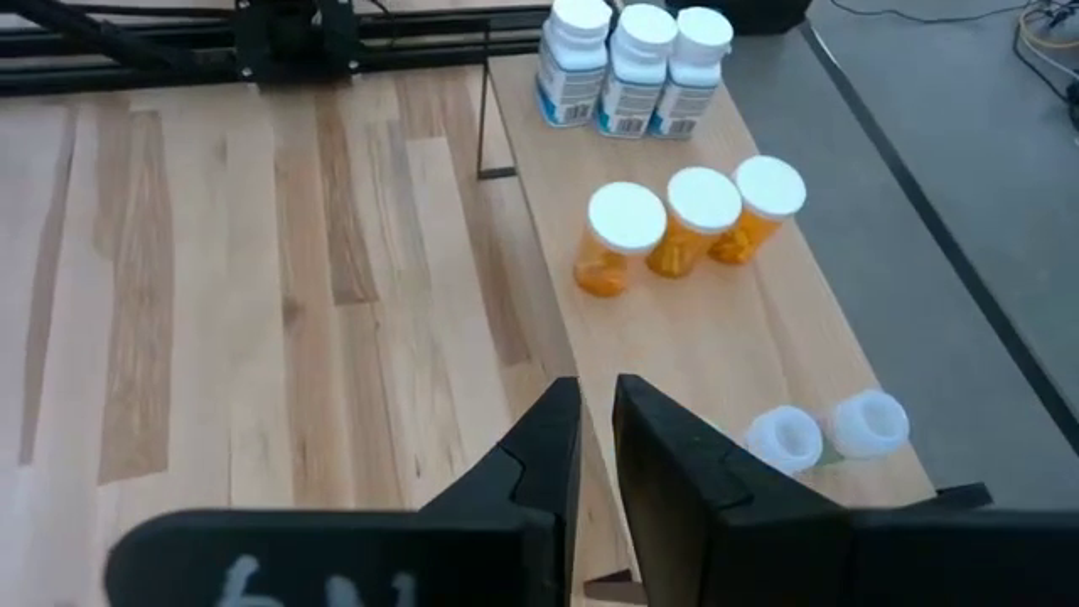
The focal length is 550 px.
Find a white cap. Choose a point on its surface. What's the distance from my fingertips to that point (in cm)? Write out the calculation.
Where the fingertips would meet: pixel (600, 402), depth: about 10.9 cm
White cap: pixel (628, 216), depth: about 31.1 cm
Ahead = object depth - fingertip depth = 31.1 - 10.9 = 20.2 cm
Right of the fingertips: about 3.5 cm
Down from the fingertips: about -7.0 cm
Distance = sqrt(ahead^2 + right^2 + down^2) = sqrt(20.2^2 + 3.5^2 + (-7.0)^2) = 21.7 cm
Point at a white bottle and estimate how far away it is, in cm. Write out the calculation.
Location: (646, 31)
Edges: (611, 66), (665, 79)
Size in the image = sqrt((665 - 611)^2 + (79 - 66)^2) = 56 px
True size: about 3.9 cm
Distance = focal length * true size / size in the image = 550 * 3.9 / 56 = 38.3 cm
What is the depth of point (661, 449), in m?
0.075
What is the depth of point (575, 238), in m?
0.380
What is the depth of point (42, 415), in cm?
41.8
